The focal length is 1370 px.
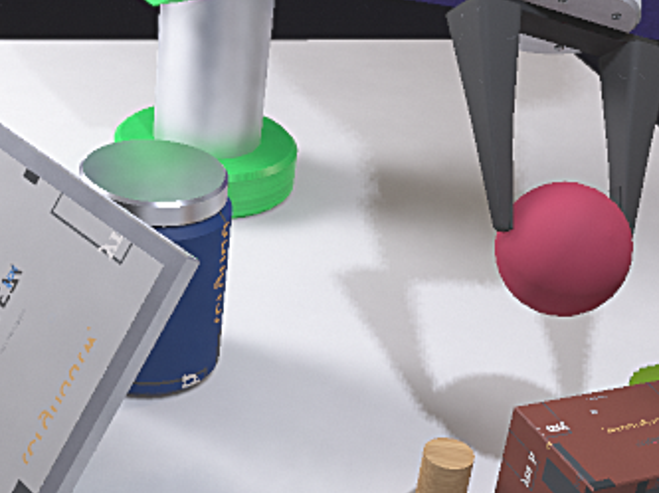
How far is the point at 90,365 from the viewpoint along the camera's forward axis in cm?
56.3

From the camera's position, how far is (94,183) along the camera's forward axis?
0.712 meters

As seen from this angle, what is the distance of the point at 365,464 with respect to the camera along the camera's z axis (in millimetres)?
728

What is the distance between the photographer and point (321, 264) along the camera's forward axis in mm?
915

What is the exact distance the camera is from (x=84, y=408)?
1.831 ft

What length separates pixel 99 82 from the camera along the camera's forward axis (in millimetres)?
1146

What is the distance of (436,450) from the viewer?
68.2 cm
